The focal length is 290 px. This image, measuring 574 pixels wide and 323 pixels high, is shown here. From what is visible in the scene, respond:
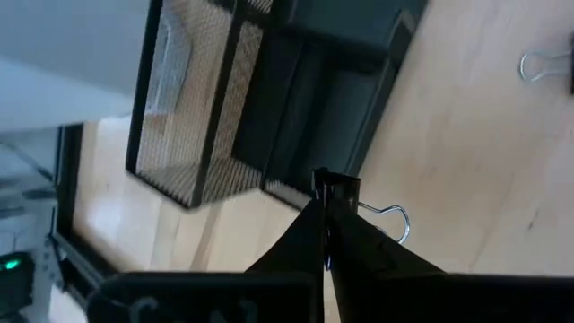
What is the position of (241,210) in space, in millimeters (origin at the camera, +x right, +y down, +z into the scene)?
(-40, 39, 245)

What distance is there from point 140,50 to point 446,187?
0.800ft

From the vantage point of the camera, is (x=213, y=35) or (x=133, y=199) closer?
(x=213, y=35)

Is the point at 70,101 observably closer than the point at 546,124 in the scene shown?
No

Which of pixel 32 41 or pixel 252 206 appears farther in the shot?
pixel 252 206

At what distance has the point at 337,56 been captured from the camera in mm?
197

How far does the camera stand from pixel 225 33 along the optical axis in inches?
9.25

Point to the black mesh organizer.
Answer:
(223, 107)

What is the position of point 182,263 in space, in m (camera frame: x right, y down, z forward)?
(-0.106, 0.097, 0.285)

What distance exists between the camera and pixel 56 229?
38.5cm

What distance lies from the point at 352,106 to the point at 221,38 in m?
0.126

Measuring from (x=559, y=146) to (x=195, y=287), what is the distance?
0.624 ft

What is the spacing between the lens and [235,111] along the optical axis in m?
0.239

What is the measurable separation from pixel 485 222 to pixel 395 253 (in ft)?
0.436

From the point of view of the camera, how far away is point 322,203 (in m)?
0.104

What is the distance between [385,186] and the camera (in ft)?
0.624

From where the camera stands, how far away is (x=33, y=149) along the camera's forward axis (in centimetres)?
39.4

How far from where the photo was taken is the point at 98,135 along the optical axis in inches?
13.17
